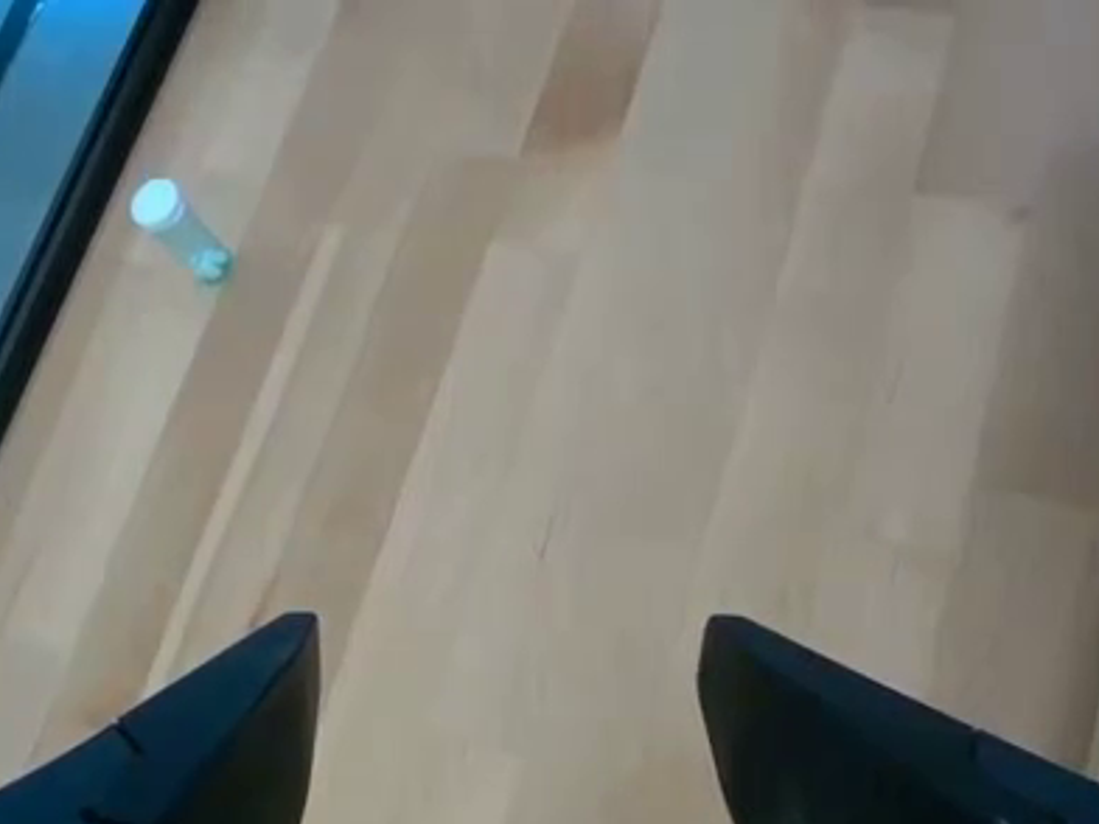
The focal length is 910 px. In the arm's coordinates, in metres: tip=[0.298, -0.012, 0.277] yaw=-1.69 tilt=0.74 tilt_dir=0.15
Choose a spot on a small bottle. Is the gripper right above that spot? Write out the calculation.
Small bottle: at (166, 214)
Where the gripper would land: (618, 803)
Error right in the image ≈ -0.195 m
Error up in the image ≈ 0.276 m
Image right, in the arm's axes = (cos(yaw), sin(yaw)) = (cos(-1.69), sin(-1.69)) = (-0.119, -0.993)
Image up, in the arm's axes = (-sin(yaw), cos(yaw)) = (0.993, -0.119)
Move = error right · image right + error up · image up = -0.195 · (-0.119, -0.993) + 0.276 · (0.993, -0.119) = (0.297, 0.161) m
Goal = tip + move = (0.298, -0.012) + (0.297, 0.161) = (0.595, 0.149) m
Distance to move = √(0.297² + 0.161²) = 0.338 m
Lined up (within 0.02 m)? 0.338 ≥ 0.02, so no
